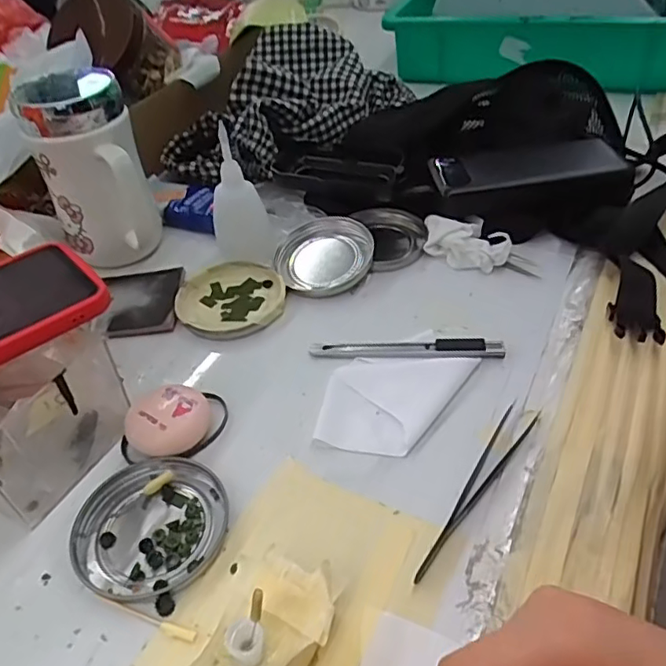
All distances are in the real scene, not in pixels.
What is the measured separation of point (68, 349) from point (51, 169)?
5.56 inches

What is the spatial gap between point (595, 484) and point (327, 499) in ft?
0.47

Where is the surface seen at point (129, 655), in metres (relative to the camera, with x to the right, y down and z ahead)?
(-0.093, 0.147, 0.272)

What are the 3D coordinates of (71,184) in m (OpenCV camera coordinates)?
(-0.195, -0.110, 0.446)

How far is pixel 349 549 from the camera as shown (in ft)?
0.99

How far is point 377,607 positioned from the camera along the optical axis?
0.28 meters

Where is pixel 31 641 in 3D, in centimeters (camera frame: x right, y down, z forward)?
(-14.2, 14.4, 28.1)

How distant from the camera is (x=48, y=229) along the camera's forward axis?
0.49 metres

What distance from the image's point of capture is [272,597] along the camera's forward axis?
9.98 inches

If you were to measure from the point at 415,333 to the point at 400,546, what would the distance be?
15.3 cm

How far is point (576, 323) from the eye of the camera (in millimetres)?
409

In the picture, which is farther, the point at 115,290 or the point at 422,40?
the point at 422,40

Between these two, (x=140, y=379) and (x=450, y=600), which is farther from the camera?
(x=140, y=379)

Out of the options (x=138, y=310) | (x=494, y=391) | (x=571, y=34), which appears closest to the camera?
(x=494, y=391)

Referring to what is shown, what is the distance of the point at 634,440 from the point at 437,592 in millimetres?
142

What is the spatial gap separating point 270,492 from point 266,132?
0.33 m

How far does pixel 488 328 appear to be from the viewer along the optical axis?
1.338 feet

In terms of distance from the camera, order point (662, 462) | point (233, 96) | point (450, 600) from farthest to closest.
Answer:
1. point (233, 96)
2. point (662, 462)
3. point (450, 600)

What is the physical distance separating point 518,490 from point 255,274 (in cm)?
25.3

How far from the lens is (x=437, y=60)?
0.72m

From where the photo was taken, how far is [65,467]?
1.115ft

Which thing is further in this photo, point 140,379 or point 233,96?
point 233,96

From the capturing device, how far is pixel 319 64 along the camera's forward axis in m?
0.65
